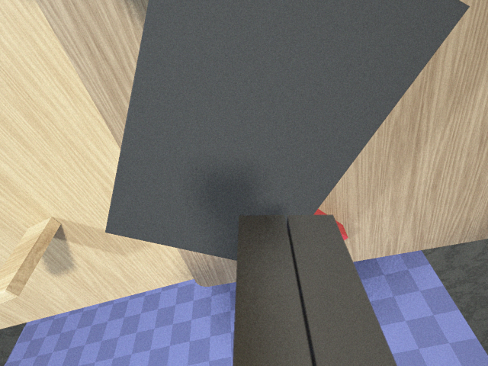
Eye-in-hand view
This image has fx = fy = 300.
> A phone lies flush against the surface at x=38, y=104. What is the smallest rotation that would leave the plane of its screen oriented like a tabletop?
roughly 0°
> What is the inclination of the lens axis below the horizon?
roughly 51°
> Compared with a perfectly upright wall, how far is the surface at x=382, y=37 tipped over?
roughly 90°
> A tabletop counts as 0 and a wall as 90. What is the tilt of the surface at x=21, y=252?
roughly 90°
